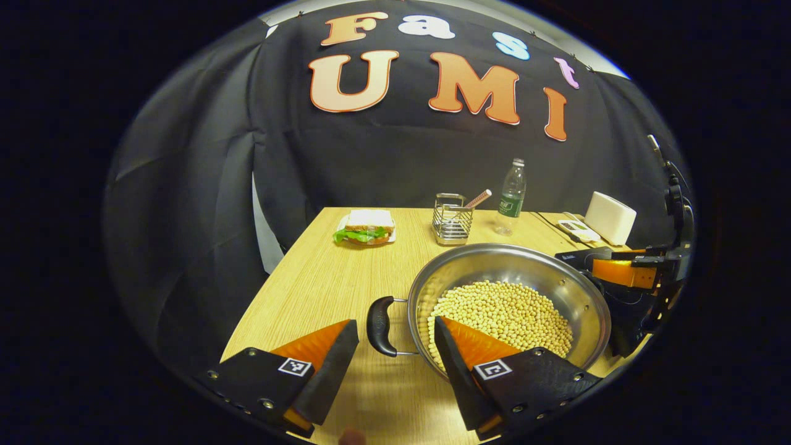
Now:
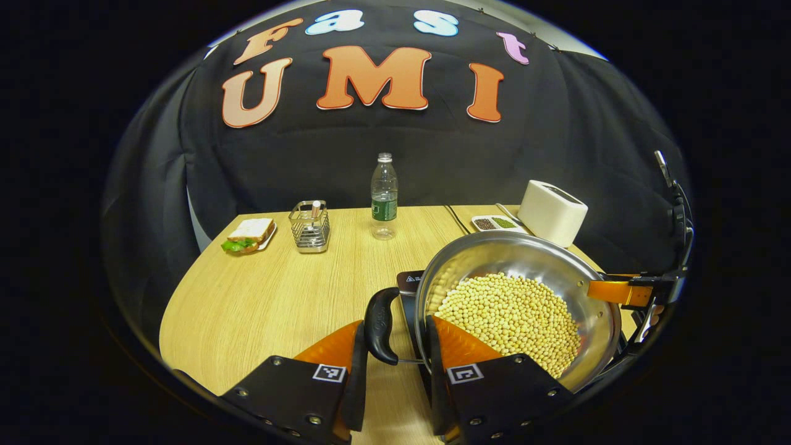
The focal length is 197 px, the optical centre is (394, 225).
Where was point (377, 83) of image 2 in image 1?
[482, 94]
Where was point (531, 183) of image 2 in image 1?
[595, 193]
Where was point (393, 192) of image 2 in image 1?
[522, 193]
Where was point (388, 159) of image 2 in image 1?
[521, 164]
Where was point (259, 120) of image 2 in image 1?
[363, 107]
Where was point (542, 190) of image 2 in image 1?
[604, 199]
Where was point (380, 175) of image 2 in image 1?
[512, 177]
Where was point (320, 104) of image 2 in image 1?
[432, 104]
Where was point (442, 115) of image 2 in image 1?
[527, 131]
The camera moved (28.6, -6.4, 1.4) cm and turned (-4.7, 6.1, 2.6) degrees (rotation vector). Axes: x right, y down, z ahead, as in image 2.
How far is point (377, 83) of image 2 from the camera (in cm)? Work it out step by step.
Match in image 1: (482, 94)
Lens distortion: too large to triangulate
Depth by eye ≈ 48.2 cm
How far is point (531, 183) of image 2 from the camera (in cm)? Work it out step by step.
Match in image 1: (595, 193)
Lens distortion: too large to triangulate
Depth by eye ≈ 47.8 cm
